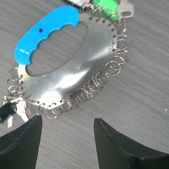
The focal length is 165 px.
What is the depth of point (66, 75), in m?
0.253
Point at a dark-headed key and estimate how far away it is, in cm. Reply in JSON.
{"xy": [4, 113], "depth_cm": 26.3}
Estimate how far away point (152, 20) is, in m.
0.233
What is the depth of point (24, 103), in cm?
26.4
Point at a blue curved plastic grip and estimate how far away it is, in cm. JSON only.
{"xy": [46, 34], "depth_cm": 24.3}
